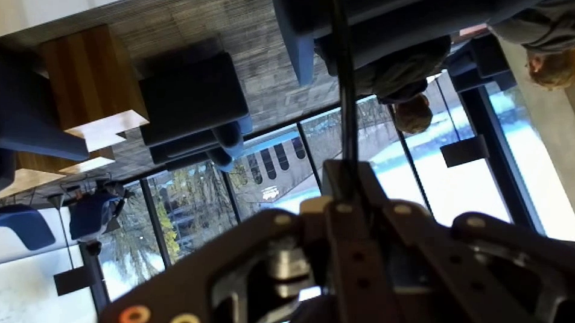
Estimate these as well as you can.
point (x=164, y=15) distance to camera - 2569 mm
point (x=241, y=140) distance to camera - 3379 mm
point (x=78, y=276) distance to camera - 6145 mm
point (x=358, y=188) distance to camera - 145 mm
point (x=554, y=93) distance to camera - 4324 mm
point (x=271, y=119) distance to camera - 6302 mm
